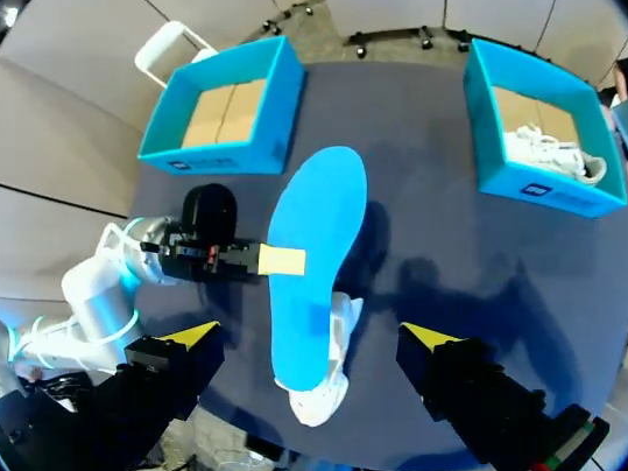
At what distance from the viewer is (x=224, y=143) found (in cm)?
40.2

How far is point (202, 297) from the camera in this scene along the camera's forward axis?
540 mm

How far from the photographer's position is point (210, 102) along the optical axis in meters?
0.62

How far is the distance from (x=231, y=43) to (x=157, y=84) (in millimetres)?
740

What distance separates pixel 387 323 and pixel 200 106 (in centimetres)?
77.2

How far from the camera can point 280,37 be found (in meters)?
0.41

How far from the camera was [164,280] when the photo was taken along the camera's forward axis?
0.906 feet

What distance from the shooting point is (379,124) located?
1.551 feet

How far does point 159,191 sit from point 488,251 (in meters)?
0.86

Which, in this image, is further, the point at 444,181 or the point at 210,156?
the point at 210,156

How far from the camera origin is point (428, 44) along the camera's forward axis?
47.01 inches

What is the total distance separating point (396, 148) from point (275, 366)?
1.439ft

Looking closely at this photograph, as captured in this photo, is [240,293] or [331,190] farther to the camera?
[240,293]

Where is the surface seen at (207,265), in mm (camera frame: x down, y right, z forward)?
(30, -109, 234)

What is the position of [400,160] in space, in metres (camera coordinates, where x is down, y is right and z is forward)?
(-0.149, 0.171, 0.451)

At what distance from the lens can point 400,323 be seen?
409 millimetres

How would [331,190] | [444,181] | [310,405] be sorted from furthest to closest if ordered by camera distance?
[444,181]
[310,405]
[331,190]

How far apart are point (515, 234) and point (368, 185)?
320 mm

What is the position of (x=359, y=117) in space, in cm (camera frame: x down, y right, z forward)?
(-25.9, 10.0, 48.7)

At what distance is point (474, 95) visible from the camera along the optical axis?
36.1cm

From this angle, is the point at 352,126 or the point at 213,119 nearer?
the point at 352,126

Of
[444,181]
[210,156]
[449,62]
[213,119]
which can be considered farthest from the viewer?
[449,62]

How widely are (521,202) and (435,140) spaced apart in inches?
8.88
